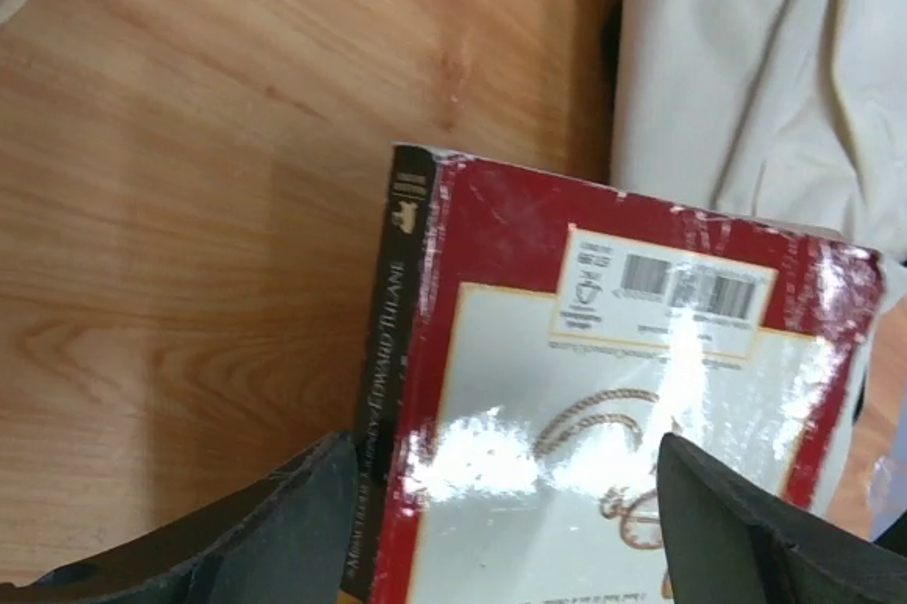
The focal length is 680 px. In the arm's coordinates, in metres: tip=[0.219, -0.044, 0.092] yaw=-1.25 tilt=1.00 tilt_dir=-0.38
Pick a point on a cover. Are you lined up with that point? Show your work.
Cover: pixel (603, 317)
Going straight down, the gripper lands at: (469, 429)
Offset right in the image ≈ 0.029 m
Offset up in the image ≈ 0.026 m
Image right, in the arm's axes = (cos(yaw), sin(yaw)) = (cos(-1.25), sin(-1.25)) = (0.315, -0.949)
Image up, in the arm's axes = (-sin(yaw), cos(yaw)) = (0.949, 0.315)
Move = offset right × image right + offset up × image up = 0.029 × (0.315, -0.949) + 0.026 × (0.949, 0.315) = (0.034, -0.019) m
New position = tip + move = (0.219, -0.044) + (0.034, -0.019) = (0.253, -0.063) m
Distance to move = √(0.034² + (-0.019)²) = 0.039 m
Lined up (within 0.02 m)? 0.039 ≥ 0.02, so no
